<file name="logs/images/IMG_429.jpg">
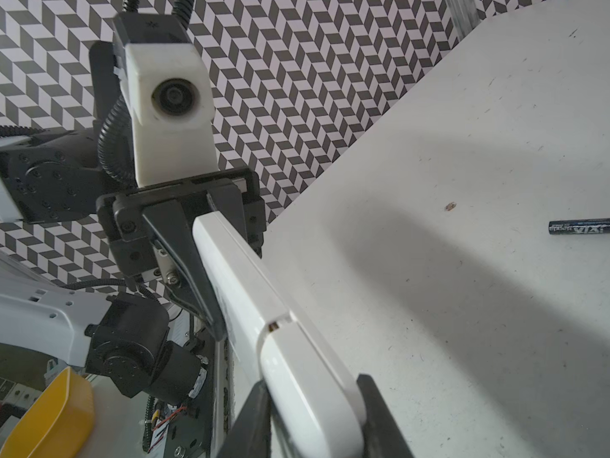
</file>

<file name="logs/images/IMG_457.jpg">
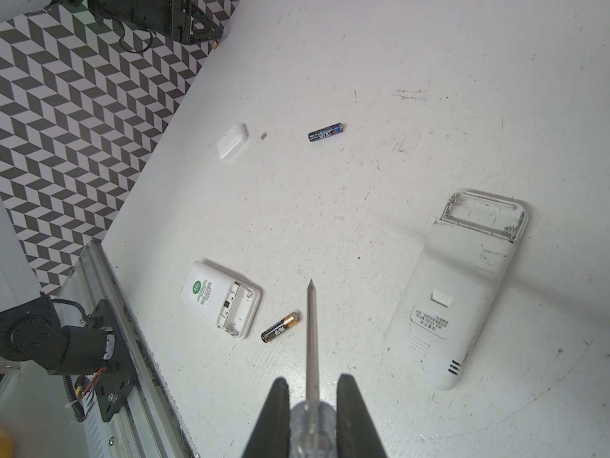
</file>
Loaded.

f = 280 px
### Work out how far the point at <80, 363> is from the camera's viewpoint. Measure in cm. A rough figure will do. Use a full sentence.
Measured from the camera, the point at <80, 363> is 39cm away.

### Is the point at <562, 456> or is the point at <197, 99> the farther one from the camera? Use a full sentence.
Given the point at <562, 456> and the point at <197, 99>, the farther one from the lens is the point at <197, 99>.

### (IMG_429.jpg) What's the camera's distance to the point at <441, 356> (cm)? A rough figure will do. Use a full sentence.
The photo places the point at <441, 356> at a depth of 21cm.

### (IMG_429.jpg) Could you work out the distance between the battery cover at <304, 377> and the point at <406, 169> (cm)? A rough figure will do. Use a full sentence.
The distance of the battery cover at <304, 377> from the point at <406, 169> is about 38cm.

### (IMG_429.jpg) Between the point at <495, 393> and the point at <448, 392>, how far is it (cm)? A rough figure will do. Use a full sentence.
From the point at <448, 392> to the point at <495, 393> it is 3cm.

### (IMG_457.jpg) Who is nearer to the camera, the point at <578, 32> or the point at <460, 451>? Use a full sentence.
Comparing how far the point at <578, 32> and the point at <460, 451> are from the camera, the nearer is the point at <460, 451>.

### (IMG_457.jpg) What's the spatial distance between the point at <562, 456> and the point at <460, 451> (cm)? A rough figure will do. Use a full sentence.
Measured point to point, the point at <562, 456> and the point at <460, 451> are 5cm apart.

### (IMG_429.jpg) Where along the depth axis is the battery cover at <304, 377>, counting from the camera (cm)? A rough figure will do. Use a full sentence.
In camera coordinates, the battery cover at <304, 377> has a depth of 7cm.

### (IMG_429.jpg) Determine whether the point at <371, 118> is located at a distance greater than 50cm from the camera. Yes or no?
yes

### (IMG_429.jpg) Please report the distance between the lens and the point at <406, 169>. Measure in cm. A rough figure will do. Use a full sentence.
From the lens, the point at <406, 169> is about 40cm away.

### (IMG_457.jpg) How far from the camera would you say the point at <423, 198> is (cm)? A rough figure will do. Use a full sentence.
The camera sees the point at <423, 198> at a depth of 24cm.

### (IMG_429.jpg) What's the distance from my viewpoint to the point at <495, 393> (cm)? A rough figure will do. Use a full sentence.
The distance from the camera to the point at <495, 393> is 18cm.

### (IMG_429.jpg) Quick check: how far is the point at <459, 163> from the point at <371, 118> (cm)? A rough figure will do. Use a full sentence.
As the crow flies, the point at <459, 163> to the point at <371, 118> is 36cm.

